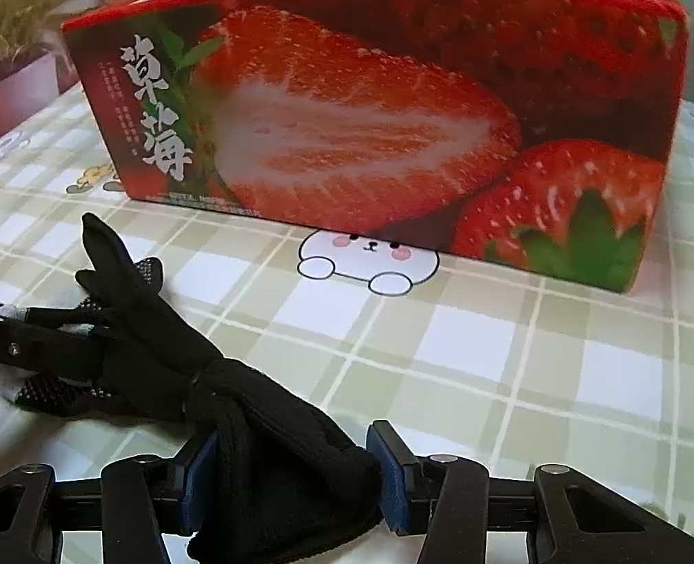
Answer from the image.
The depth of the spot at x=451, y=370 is 19.5 centimeters.
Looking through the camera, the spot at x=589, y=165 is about 18.0 centimeters away.
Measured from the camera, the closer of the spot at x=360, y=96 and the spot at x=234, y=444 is the spot at x=234, y=444.
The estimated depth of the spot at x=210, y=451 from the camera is 11.7 centimeters.
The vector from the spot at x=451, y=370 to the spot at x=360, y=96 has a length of 11.6 centimeters.
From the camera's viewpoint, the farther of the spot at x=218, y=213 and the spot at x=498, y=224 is the spot at x=218, y=213.
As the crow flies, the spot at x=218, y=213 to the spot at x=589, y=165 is 20.4 centimeters.
